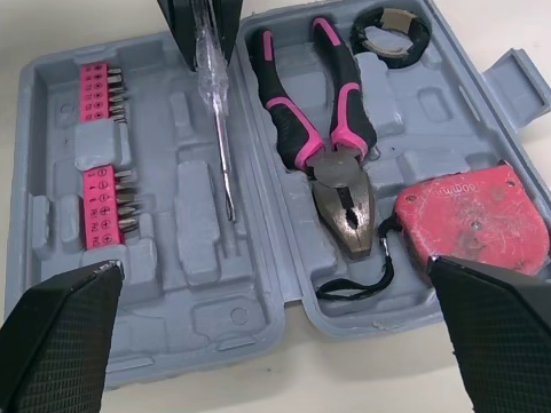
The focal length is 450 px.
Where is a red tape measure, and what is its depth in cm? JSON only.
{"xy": [472, 217], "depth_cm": 19.7}
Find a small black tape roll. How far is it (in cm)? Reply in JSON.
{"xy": [391, 33], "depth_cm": 26.5}
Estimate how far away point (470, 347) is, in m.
0.086
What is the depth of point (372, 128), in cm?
22.6
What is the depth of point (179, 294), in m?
0.213
